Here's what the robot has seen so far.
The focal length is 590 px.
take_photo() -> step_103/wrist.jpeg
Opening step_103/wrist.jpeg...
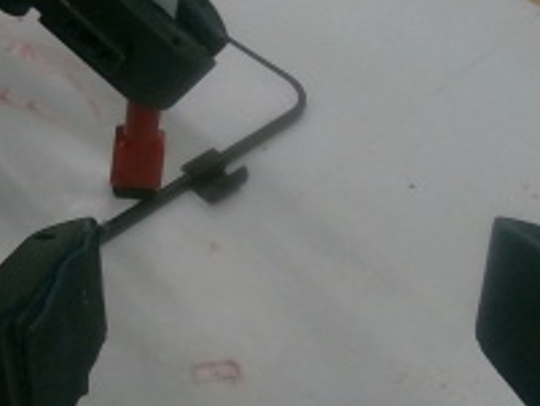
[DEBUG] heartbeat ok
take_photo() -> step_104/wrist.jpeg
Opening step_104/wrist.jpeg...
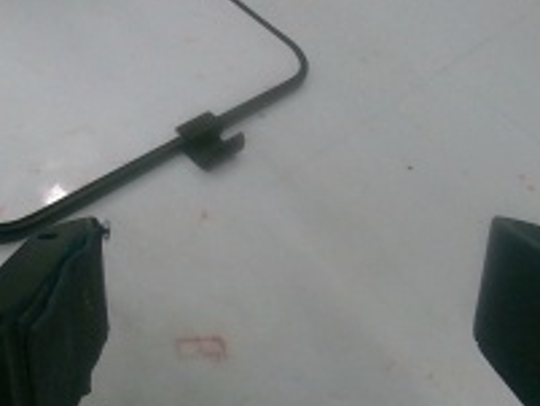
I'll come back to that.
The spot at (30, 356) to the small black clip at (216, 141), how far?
Approximately 14.2 centimeters
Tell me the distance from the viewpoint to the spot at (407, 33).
Approximately 30.1 centimeters
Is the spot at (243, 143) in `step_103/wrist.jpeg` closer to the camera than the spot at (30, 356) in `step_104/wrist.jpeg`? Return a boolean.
False
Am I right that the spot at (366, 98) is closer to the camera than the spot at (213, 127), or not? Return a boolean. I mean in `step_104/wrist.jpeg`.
False
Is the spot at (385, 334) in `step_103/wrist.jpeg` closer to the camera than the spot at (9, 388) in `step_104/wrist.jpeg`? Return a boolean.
False
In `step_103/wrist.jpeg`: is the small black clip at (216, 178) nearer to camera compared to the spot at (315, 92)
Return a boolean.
True
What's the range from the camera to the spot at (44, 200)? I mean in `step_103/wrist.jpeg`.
Approximately 19.0 centimeters
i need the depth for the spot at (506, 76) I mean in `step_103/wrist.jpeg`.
Approximately 32.1 centimeters
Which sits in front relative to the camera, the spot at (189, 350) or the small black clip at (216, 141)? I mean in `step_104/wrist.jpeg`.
The spot at (189, 350)
